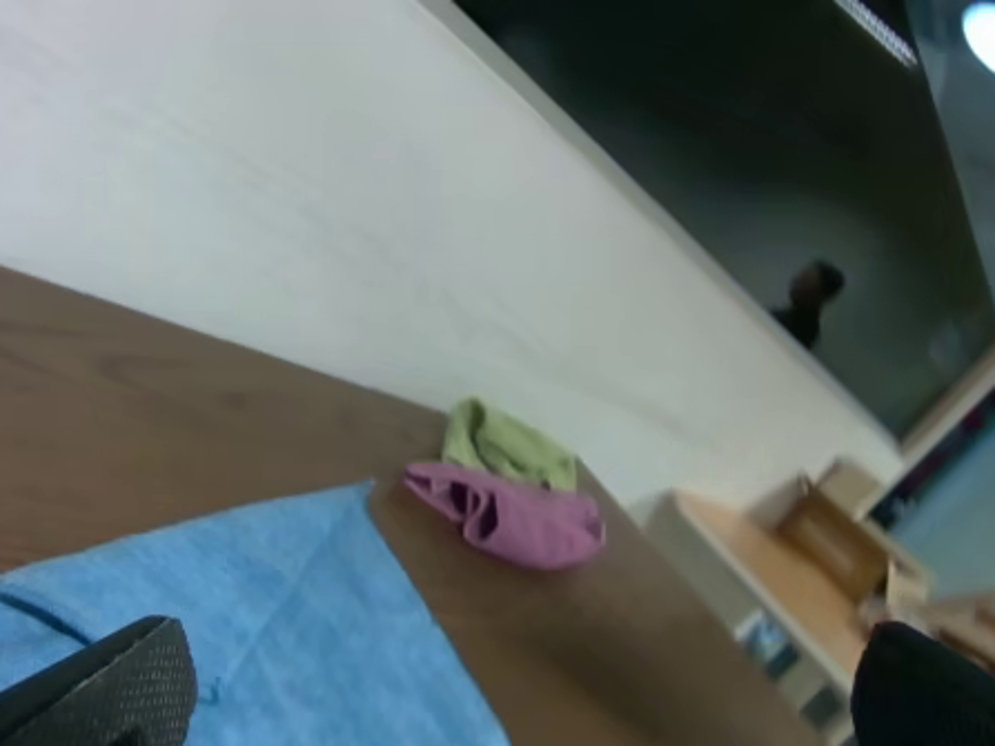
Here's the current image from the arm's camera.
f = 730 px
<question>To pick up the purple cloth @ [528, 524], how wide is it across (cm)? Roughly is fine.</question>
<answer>The purple cloth @ [528, 524] has a width of 8 cm.</answer>
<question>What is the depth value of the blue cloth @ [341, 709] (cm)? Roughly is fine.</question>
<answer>The blue cloth @ [341, 709] appears at a camera distance of 42 cm.</answer>
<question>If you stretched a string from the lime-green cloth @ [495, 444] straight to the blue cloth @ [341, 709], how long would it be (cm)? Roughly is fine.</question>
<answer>From the lime-green cloth @ [495, 444] to the blue cloth @ [341, 709] it is 46 cm.</answer>
